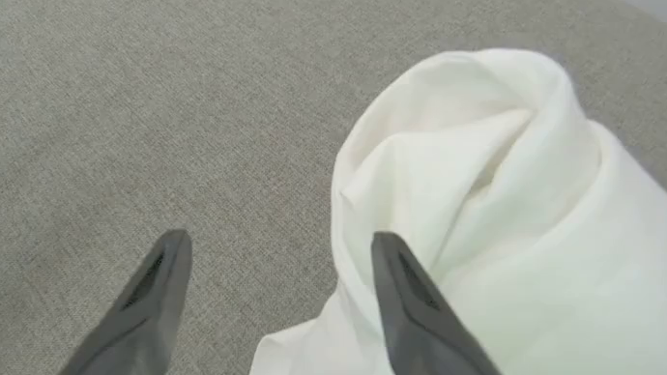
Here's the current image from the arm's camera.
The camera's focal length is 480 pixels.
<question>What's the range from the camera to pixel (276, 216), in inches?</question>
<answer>8.3 in</answer>
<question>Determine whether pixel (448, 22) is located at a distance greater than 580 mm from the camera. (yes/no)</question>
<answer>no</answer>
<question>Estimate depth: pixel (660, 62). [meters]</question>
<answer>0.293 m</answer>
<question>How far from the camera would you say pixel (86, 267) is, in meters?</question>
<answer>0.197 m</answer>
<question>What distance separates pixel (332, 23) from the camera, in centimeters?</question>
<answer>27.9 cm</answer>
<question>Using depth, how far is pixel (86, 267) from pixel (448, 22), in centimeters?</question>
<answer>23.6 cm</answer>
